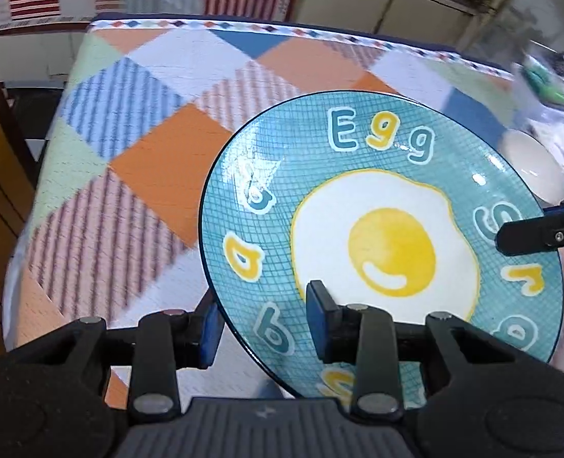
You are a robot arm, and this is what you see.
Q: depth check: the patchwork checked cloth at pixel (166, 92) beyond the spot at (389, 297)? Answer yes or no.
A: Yes.
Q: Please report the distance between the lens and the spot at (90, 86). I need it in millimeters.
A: It's about 388 mm away.
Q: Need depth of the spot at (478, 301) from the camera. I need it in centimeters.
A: Maybe 18.9 cm.
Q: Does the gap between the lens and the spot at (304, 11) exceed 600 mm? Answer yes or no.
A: Yes.
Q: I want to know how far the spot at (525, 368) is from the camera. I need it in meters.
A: Somewhere near 0.066 m.
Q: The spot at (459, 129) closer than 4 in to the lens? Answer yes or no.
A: No.
